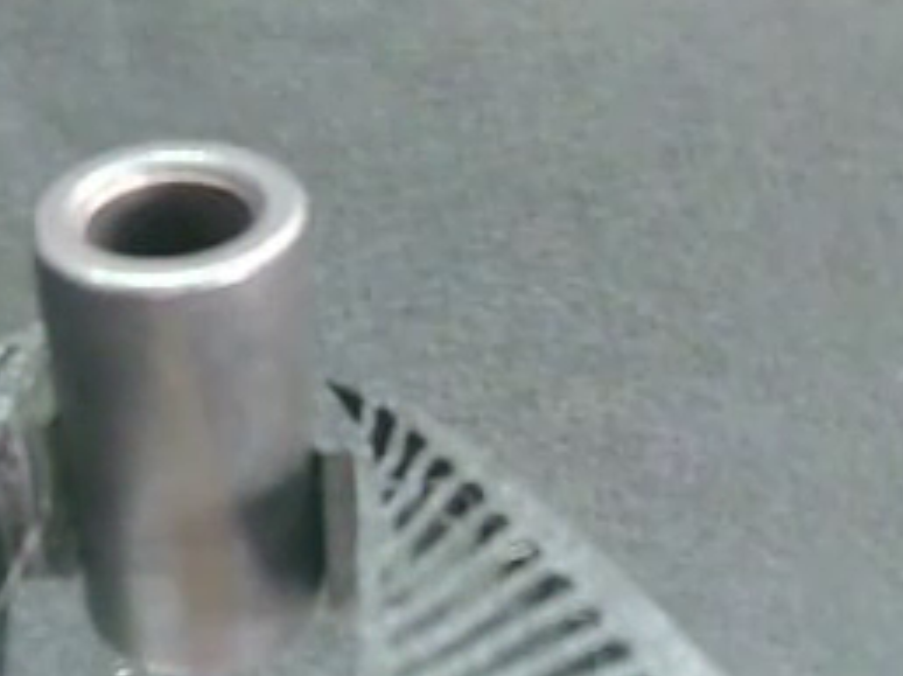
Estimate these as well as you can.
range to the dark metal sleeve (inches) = 4
